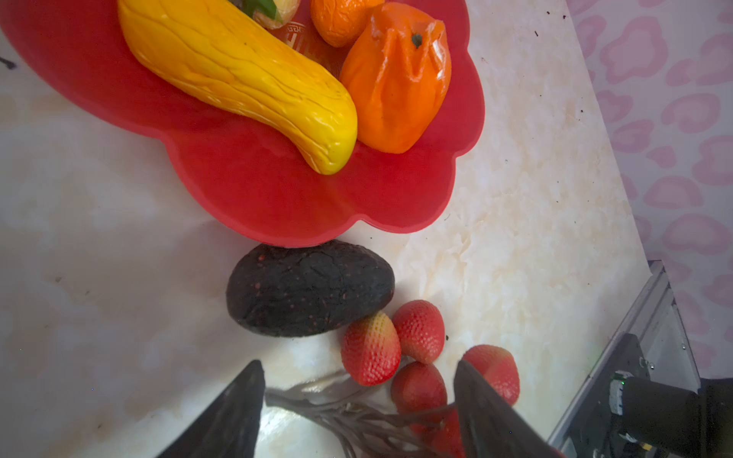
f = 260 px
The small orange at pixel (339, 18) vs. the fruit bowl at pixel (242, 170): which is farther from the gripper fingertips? small orange
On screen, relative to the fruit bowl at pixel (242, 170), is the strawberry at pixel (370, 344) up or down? down
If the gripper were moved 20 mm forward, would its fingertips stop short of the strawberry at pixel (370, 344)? yes
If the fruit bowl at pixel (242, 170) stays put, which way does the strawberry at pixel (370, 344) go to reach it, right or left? left
